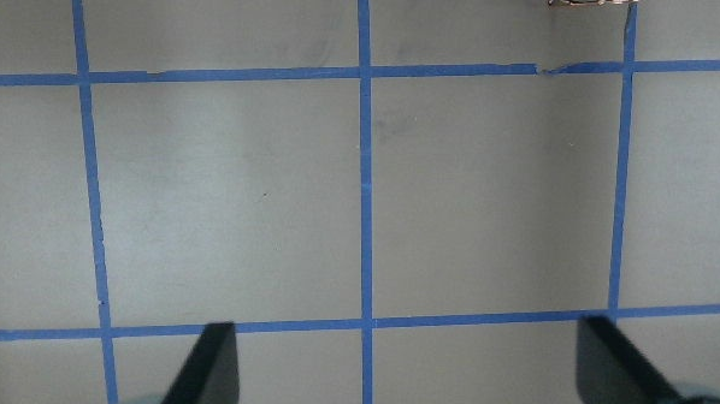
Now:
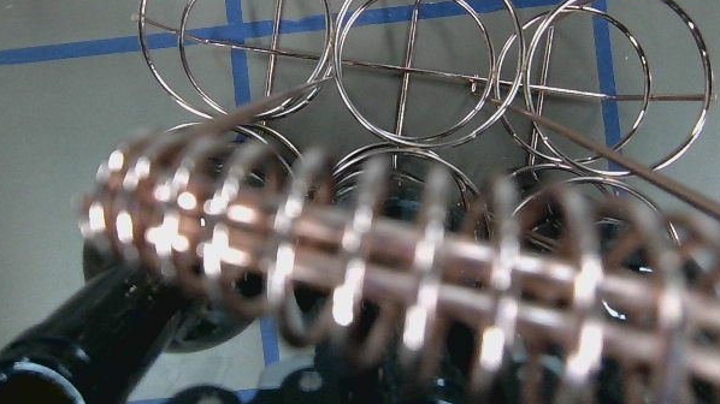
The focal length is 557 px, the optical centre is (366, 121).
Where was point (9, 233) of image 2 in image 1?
out of view
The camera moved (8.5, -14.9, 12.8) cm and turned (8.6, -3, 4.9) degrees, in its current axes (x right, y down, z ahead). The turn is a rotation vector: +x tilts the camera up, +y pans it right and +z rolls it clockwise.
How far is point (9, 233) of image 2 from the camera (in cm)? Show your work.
Match in image 1: out of view, so can't triangulate
Depth by eye ~ 36.2 cm
